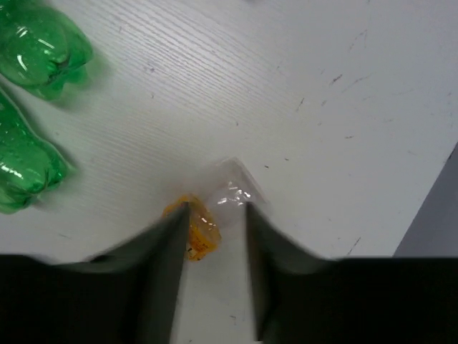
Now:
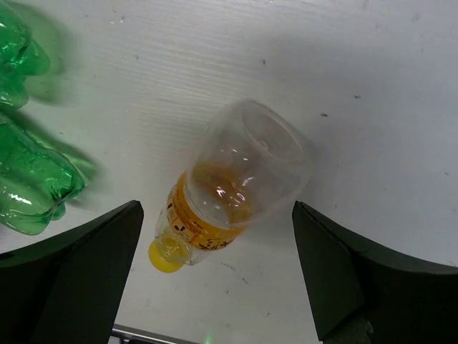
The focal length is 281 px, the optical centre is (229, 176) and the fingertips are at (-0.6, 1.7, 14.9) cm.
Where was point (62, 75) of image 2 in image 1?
[85, 91]
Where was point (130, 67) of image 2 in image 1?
[144, 100]
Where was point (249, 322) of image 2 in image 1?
out of view
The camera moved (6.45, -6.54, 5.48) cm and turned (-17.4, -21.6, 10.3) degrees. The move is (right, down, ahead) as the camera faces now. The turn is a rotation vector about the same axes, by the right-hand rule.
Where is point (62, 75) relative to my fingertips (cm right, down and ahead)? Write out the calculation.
In image 1: (85, 91)
Lens distortion: small
With the camera's turn undone = (85, 91) rotated by (17.4, 21.6, -10.3) degrees = (172, 23)
Disparity in x = 172 − 62 = 110 px
Pixels from centre = 172 − 229 = -57 px
Depth = (focal length × move right − pixels from centre × move ahead) / disparity = (281 × 6.45 − (-57) × 5.48) / 110 = (1812.45 − (-312.36)) / 110 = 2124.81 / 110 = 19.3 cm
Right of the camera = (x − centre x) × depth / focal length = (62 − 229) × 19.3 / 281 = -11.5 cm
Down from the camera = (y − centre y) × depth / focal length = (75 − 176) × 19.3 / 281 = -6.9 cm
From the fingertips = (right, down, depth) − fingertips = (-11.5, -6.9, 19.3) − (-0.6, 1.7, 14.9) = (-10.9, -8.6, 4.4) cm
Would closing now pinch that exact spot? no
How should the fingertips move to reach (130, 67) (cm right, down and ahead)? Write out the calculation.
In image 1: (144, 100)
Lens distortion: small
With the camera's turn undone = (144, 100) rotated by (17.4, 21.6, -10.3) degrees = (228, 13)
Disparity in x = 228 − 130 = 98 px
Pixels from centre = 228 − 229 = -1 px
Depth = (focal length × move right − pixels from centre × move ahead) / disparity = (281 × 6.45 − (-1) × 5.48) / 98 = (1812.45 − (-5.48)) / 98 = 1817.93 / 98 = 18.6 cm
Right of the camera = (x − centre x) × depth / focal length = (130 − 229) × 18.6 / 281 = -6.6 cm
Down from the camera = (y − centre y) × depth / focal length = (67 − 176) × 18.6 / 281 = -7.2 cm
From the fingertips = (right, down, depth) − fingertips = (-6.6, -7.2, 18.6) − (-0.6, 1.7, 14.9) = (-6.0, -8.9, 3.7) cm
Would closing now pinch that exact spot? no
